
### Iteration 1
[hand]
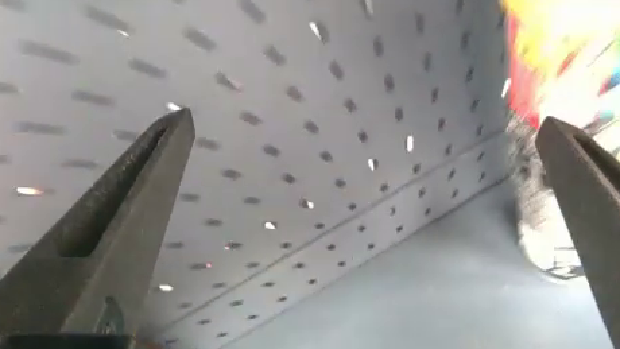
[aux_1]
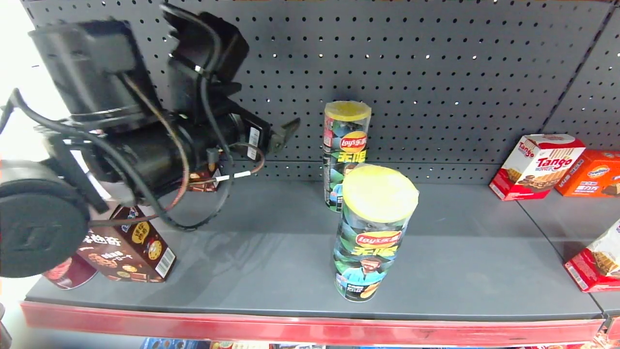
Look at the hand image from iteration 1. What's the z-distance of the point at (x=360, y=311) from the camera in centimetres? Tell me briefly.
About 30.9 centimetres from the camera.


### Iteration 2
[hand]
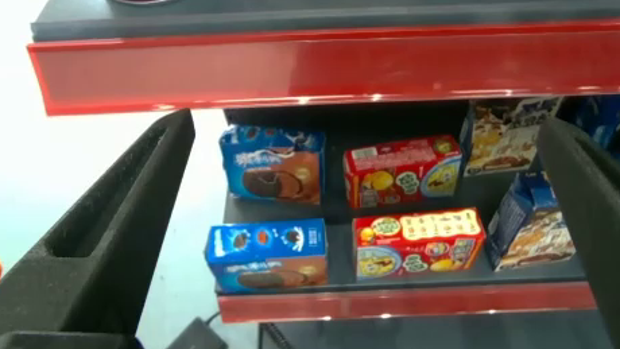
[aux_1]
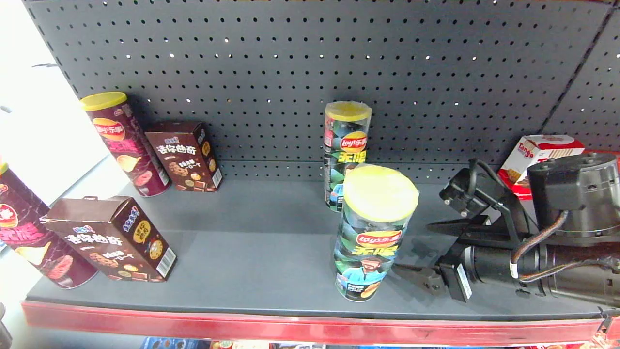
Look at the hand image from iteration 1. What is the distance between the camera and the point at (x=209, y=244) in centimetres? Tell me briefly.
Looks like 26.5 centimetres.

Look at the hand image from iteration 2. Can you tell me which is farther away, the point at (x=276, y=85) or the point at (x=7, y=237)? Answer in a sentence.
The more distant is the point at (x=7, y=237).

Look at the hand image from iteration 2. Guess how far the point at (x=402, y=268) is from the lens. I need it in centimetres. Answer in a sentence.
It's roughly 54.5 centimetres from the lens.

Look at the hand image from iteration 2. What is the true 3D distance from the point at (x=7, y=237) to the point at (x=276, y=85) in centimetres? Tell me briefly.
Roughly 135.3 centimetres.

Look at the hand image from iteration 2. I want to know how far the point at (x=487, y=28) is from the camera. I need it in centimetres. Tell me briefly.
Approximately 22.8 centimetres.

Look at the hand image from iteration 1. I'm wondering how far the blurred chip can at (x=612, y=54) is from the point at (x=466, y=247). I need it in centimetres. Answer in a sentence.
It comes to 18.7 centimetres.

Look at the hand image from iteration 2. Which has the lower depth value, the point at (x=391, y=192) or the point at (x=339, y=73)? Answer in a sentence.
That would be the point at (x=339, y=73).

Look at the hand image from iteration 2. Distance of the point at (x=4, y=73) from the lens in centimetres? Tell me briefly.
About 166.0 centimetres.

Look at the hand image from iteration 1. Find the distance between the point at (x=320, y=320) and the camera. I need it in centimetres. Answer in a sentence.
The camera is 31.4 centimetres from the point at (x=320, y=320).

